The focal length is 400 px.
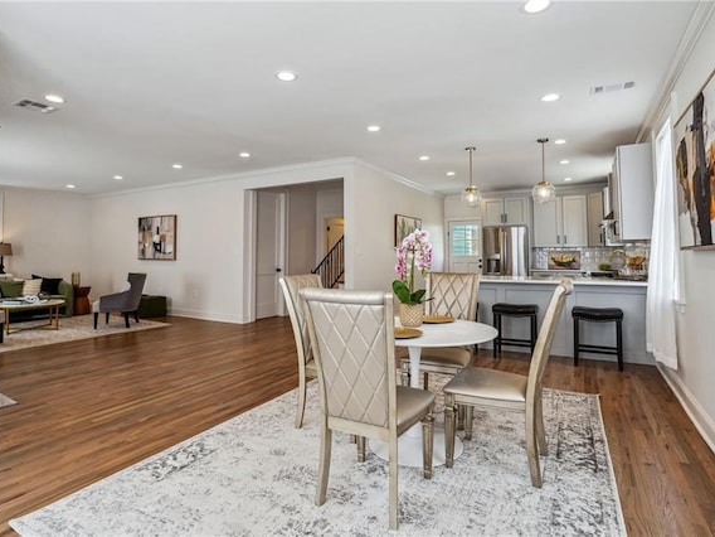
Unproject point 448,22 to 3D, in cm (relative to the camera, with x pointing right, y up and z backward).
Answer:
(55, 147, -243)

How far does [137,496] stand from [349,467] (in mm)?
1031

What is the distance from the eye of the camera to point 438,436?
2.50 meters

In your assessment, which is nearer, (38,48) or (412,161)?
(38,48)

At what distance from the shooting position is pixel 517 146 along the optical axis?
5.19m

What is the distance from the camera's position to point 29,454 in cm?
231

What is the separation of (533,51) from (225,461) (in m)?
3.24

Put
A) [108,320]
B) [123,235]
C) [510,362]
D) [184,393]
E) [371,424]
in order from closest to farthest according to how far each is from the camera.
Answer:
[371,424], [184,393], [510,362], [108,320], [123,235]

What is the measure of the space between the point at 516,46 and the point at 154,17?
2281 millimetres

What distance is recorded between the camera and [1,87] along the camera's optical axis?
10.9 ft

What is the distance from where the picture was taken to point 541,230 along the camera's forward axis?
796cm

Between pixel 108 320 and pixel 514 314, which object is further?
pixel 108 320

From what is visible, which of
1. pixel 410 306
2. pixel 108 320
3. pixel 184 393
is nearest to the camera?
pixel 410 306

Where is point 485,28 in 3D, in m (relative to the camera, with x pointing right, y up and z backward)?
(0.78, 1.48, -2.49)

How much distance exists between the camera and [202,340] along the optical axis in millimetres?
5472

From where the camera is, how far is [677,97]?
3010 mm

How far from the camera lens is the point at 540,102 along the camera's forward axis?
3.71 m

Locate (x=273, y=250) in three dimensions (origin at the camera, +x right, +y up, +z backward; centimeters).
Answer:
(-164, 36, -790)

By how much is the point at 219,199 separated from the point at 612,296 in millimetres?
6076

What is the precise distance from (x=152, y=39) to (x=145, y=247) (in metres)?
6.39

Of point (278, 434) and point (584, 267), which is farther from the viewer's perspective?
point (584, 267)

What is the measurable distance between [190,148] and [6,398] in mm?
3351

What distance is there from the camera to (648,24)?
8.19 ft
